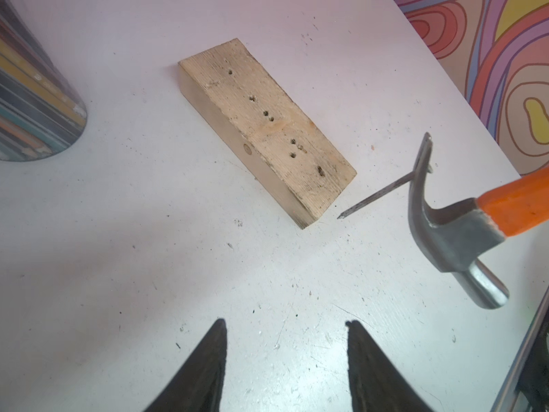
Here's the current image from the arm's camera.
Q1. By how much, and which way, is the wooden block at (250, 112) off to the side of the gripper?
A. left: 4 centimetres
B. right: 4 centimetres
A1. A

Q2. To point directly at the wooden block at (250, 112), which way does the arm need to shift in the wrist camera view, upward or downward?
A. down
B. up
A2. B

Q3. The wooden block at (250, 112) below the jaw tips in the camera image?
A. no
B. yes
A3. A

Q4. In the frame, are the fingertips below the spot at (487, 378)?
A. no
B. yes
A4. A

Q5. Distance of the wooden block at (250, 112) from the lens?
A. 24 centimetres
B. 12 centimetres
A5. A

